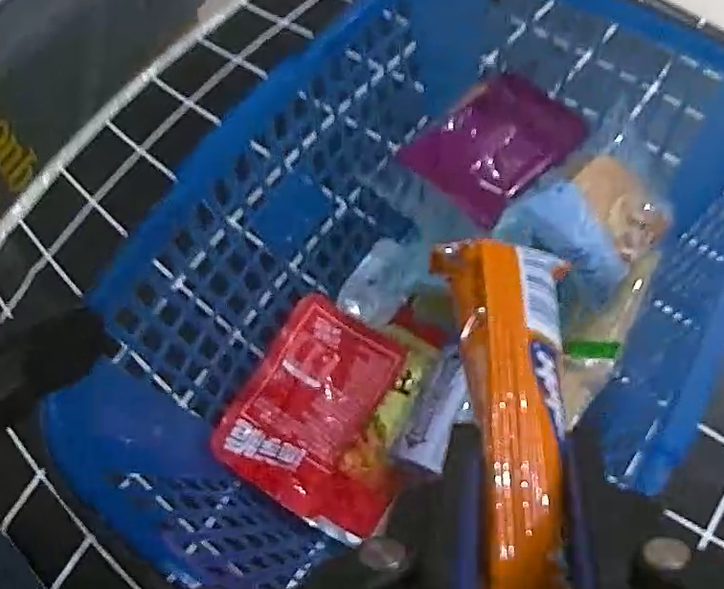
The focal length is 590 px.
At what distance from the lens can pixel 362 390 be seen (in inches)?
10.41

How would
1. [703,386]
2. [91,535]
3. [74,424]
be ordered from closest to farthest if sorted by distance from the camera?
[703,386] → [74,424] → [91,535]

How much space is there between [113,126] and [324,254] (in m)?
0.220

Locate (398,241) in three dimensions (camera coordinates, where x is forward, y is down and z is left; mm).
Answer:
(310, -28, -19)

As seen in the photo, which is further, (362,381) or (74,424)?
(362,381)

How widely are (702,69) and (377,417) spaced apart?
20.5cm

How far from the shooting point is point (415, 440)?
236 mm

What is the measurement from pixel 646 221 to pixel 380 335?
0.131 metres

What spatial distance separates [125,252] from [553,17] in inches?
7.67

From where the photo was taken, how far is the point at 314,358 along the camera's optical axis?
0.898 feet

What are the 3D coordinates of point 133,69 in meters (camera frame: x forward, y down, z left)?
(0.648, -0.266, 0.296)

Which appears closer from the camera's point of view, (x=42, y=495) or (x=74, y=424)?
(x=74, y=424)

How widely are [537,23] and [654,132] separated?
73mm

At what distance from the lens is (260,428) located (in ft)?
0.859

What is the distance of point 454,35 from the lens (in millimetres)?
256

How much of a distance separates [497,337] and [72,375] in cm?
9.0

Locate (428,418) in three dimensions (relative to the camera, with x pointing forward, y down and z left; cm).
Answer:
(23.9, 5.1, -2.7)

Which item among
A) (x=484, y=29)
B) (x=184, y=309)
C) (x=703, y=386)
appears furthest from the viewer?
(x=484, y=29)

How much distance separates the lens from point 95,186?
1.214 ft

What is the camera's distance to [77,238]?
0.355 metres

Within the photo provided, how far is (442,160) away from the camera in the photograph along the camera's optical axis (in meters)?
0.240

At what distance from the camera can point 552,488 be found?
3.80 inches

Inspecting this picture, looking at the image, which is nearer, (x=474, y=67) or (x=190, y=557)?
(x=190, y=557)
